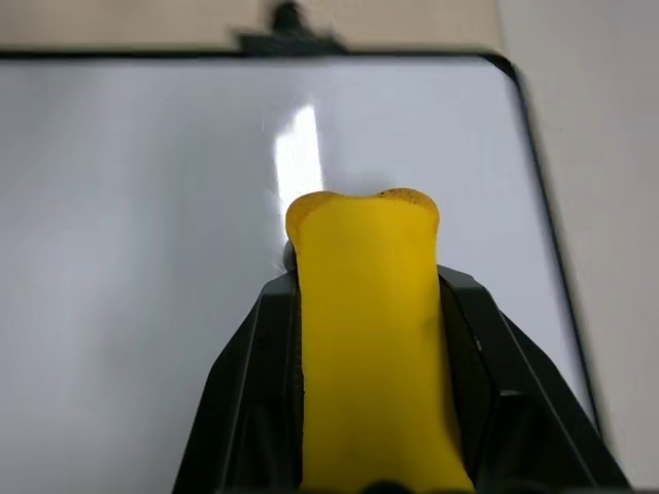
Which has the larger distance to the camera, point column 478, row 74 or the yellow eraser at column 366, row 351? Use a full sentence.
Of the two, point column 478, row 74 and the yellow eraser at column 366, row 351, the farther is point column 478, row 74.
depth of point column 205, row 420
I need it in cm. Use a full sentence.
Along the camera's viewing axis, point column 205, row 420 is 5.9 centimetres out.
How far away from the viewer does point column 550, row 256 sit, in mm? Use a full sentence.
The camera sees point column 550, row 256 at a depth of 115 millimetres.
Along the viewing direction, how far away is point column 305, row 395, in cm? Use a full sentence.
The estimated depth of point column 305, row 395 from the camera is 7.3 centimetres.
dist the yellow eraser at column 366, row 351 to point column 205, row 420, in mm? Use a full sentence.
The yellow eraser at column 366, row 351 and point column 205, row 420 are 30 millimetres apart.
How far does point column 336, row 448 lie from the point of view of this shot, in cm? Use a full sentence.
The depth of point column 336, row 448 is 7.0 centimetres.
